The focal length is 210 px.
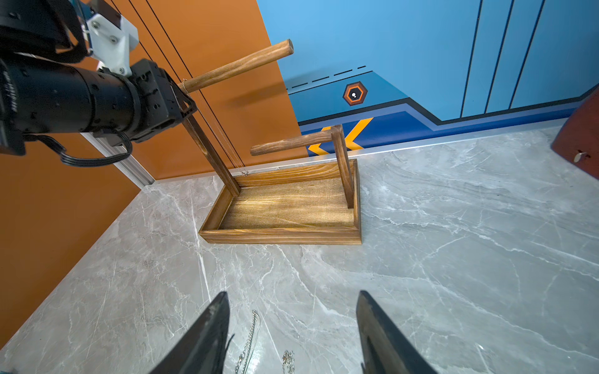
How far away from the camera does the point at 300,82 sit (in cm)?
43.3

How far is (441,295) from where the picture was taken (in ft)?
0.810

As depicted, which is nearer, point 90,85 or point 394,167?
point 90,85

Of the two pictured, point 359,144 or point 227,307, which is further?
point 359,144

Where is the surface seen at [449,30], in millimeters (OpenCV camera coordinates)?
(249, -225, 332)

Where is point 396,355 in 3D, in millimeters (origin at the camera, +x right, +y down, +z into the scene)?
(31, 47, 61)

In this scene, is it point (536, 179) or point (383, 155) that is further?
point (383, 155)

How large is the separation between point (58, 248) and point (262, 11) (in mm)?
737

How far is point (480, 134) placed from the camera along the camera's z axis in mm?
389

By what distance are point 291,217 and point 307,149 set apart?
0.667 feet

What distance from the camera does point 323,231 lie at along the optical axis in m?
0.324

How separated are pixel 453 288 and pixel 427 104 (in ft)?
1.040

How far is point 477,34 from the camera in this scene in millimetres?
329

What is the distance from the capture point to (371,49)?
36.9cm

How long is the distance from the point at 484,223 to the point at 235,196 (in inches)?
18.02

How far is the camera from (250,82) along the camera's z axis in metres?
0.454

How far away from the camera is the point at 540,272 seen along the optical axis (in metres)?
0.231

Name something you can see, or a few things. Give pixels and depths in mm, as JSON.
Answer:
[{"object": "jewelry display stand", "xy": [278, 235], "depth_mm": 360}]
